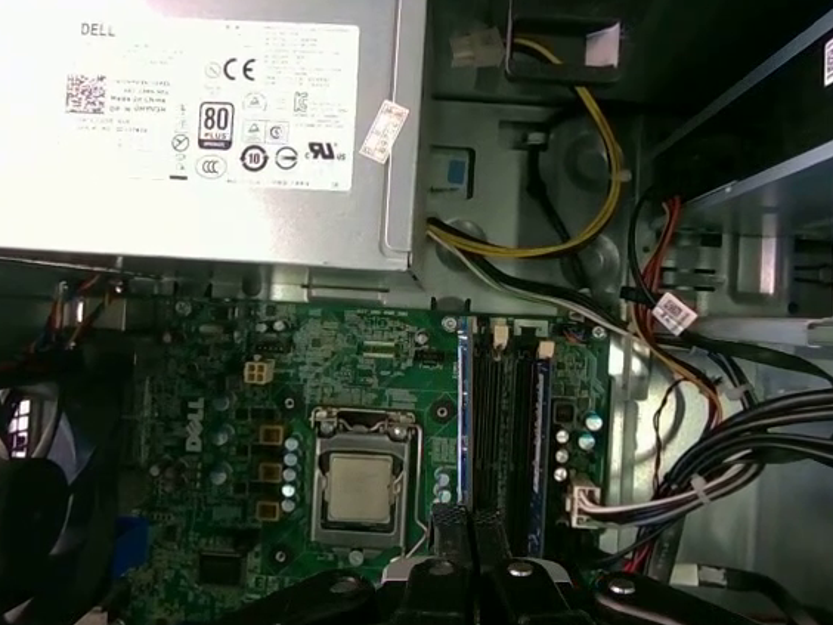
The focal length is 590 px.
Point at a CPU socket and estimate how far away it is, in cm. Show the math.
Pixel: (365, 446)
Edges: (359, 547), (363, 409)
Span in the image = √((363 - 359)² + (547 - 409)²) = 138 px
True span ≈ 6.5 cm
Distance from the camera = focal length · true span / span in the image = 590 · 6.5 / 138 = 27.8 cm
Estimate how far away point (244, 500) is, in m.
0.284
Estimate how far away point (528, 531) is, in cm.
27.4
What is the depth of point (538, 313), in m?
0.289
